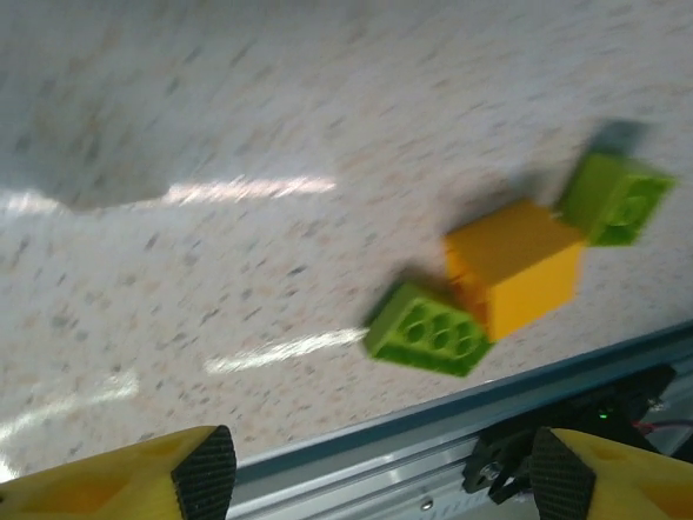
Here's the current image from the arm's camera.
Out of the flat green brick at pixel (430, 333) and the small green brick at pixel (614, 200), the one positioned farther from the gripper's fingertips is the small green brick.
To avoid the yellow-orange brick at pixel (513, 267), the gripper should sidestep left.
